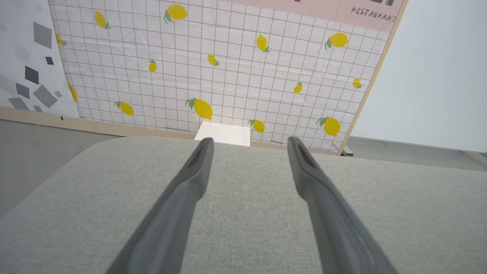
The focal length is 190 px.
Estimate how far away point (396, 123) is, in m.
1.065
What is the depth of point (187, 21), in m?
0.671
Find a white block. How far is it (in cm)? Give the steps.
Position in the image: (224, 133)
Edge pixels: (198, 129), (250, 136)
Size in pixels = sqrt((250 - 198)**2 + (136 - 129)**2) = 52 px
Actual size ~ 22.4 cm
Depth = focal length * actual size / size in pixels = 190 * 22.4 / 52 = 81.8 cm
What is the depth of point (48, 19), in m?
0.656
